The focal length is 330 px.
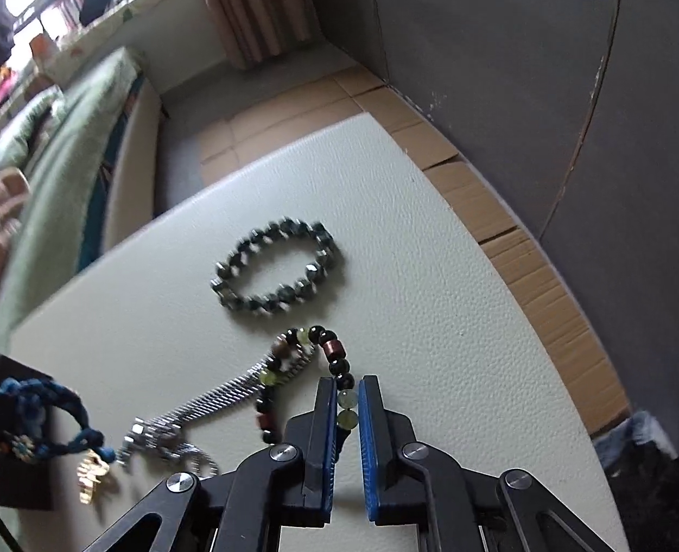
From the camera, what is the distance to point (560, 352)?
1.685ft

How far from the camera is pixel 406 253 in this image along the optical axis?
6.77 inches

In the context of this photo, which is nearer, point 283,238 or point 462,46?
point 283,238

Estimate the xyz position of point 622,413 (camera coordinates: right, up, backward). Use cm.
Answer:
(52.9, -24.3, -41.6)

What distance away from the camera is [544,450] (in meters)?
0.110

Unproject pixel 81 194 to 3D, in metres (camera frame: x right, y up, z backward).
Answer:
(-0.504, 0.172, -0.497)

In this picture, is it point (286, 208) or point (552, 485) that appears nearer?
point (552, 485)

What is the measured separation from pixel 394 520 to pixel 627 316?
580 millimetres

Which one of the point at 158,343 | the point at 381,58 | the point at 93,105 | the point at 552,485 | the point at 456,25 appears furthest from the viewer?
the point at 381,58

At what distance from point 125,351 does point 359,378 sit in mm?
161

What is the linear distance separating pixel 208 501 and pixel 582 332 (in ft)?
2.235

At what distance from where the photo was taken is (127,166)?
738 millimetres

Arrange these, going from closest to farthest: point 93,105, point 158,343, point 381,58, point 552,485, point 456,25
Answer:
point 552,485 → point 158,343 → point 456,25 → point 93,105 → point 381,58

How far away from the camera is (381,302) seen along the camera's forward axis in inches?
6.43

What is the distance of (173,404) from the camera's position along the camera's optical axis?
164 mm

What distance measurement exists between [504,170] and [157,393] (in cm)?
72.4

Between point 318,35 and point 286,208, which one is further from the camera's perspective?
point 318,35

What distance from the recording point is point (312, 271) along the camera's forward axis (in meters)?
0.172

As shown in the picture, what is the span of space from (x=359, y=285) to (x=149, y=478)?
0.546 ft

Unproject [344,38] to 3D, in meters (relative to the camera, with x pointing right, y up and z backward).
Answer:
(0.016, 0.981, -1.123)

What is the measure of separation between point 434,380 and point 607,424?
56.6cm

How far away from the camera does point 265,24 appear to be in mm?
1118

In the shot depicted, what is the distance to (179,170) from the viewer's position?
1055 mm
